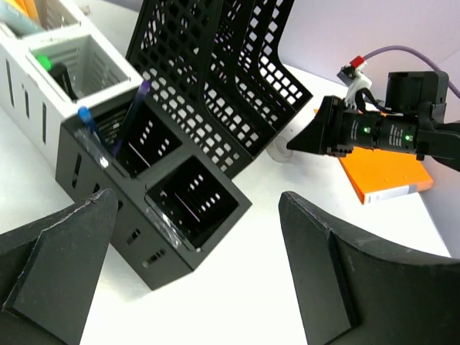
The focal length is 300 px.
The lateral correction needed for the pen organizer at [2, 55] is to the left.
